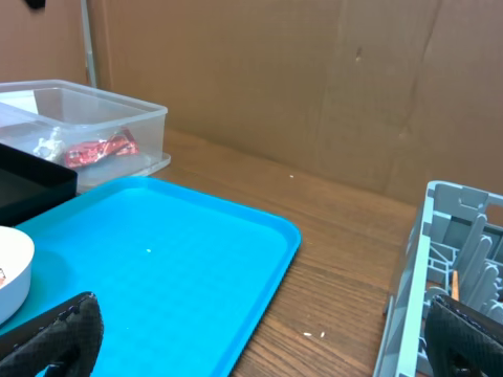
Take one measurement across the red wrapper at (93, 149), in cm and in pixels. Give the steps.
Physical size ~ 10.0 cm
Edges: (64, 157), (133, 140)
Apparent size = sqrt((133 - 64)**2 + (157 - 140)**2) = 71 px
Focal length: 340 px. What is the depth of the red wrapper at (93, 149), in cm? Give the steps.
Depth = focal length * physical size / apparent size = 340 * 10.0 / 71 = 47.9 cm
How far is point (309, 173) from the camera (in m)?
0.677
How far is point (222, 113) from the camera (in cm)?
75.1
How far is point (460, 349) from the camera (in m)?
0.079
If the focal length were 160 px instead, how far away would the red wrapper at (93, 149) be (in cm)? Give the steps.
Depth = focal length * physical size / apparent size = 160 * 10.0 / 71 = 22.5 cm
